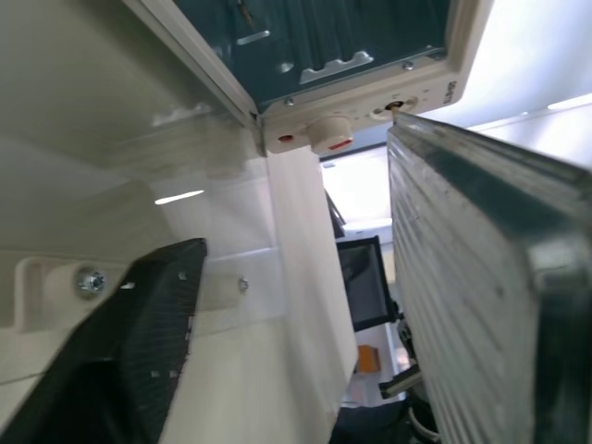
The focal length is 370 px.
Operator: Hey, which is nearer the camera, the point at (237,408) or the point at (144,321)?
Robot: point at (144,321)
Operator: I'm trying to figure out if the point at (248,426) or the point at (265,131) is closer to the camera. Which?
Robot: point at (248,426)
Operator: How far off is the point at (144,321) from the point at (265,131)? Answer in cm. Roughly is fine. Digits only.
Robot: 25
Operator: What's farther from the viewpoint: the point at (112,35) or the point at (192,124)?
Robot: point at (192,124)
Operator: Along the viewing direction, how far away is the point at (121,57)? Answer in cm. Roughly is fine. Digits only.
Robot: 18
